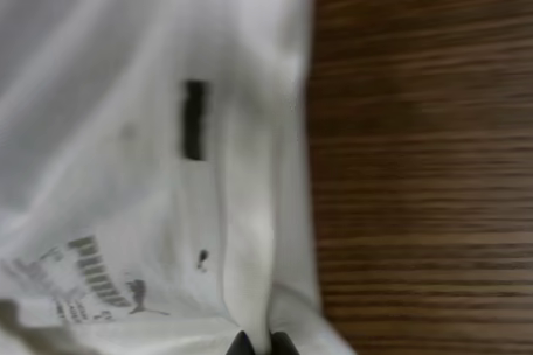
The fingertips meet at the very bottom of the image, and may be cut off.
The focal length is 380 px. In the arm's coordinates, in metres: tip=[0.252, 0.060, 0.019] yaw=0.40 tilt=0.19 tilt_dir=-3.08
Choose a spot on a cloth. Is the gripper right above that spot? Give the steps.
Cloth: at (102, 250)
Spot straight below the gripper: (286, 281)
Offset right in the picture ≈ -0.064 m
Offset up in the picture ≈ 0.005 m
Picture right, in the arm's axes = (cos(yaw), sin(yaw)) = (cos(0.40), sin(0.40)) = (0.921, 0.389)
Picture up, in the arm's axes = (-sin(yaw), cos(yaw)) = (-0.389, 0.921)
Move = offset right × picture right + offset up × picture up = -0.064 × (0.921, 0.389) + 0.005 × (-0.389, 0.921) = (-0.061, -0.020) m
New position = tip + move = (0.252, 0.060) + (-0.061, -0.020) = (0.191, 0.040) m
Distance to move = √((-0.061)² + (-0.020)²) = 0.064 m
Lined up (within 0.02 m)? 0.064 ≥ 0.02, so no
